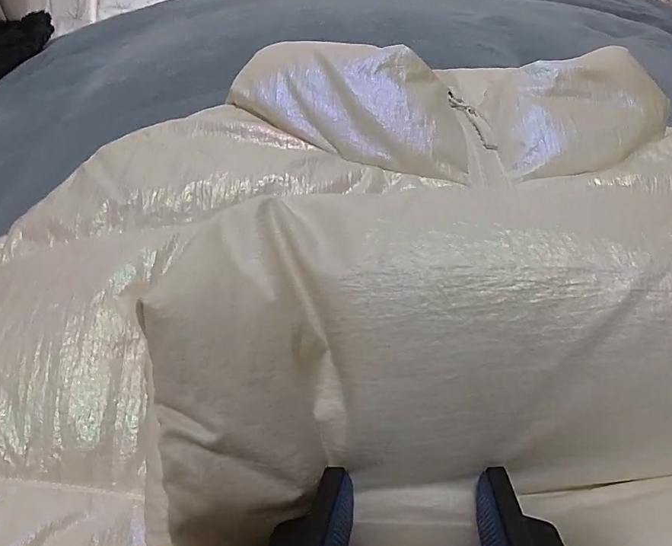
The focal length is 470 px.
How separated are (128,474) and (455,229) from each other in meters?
0.103

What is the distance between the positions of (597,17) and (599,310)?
2.015ft

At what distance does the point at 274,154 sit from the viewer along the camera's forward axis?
0.619 feet

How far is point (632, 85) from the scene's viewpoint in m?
0.199

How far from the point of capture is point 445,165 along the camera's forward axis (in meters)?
0.183

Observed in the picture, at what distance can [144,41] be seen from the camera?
55.9 cm

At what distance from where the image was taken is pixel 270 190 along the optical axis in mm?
177

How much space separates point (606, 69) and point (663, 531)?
219 millimetres

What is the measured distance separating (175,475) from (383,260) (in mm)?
64

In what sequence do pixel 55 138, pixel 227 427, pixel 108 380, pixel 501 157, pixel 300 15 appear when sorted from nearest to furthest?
pixel 227 427 < pixel 108 380 < pixel 501 157 < pixel 55 138 < pixel 300 15

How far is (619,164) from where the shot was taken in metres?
0.181

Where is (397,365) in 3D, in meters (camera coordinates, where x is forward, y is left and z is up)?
(0.098, -0.013, -0.020)

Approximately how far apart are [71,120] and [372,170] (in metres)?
0.357

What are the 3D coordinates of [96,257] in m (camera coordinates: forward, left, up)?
(0.163, 0.091, 0.010)

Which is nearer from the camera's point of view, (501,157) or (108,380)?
(108,380)

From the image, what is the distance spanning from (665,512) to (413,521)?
0.064m

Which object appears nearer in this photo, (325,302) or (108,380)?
(325,302)

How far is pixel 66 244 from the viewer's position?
0.564ft

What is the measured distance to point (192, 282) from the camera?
102 mm

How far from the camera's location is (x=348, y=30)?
432 millimetres

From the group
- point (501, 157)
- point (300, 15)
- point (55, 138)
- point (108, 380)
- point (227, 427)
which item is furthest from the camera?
point (300, 15)

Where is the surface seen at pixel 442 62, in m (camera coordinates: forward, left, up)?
(0.352, -0.079, 0.176)
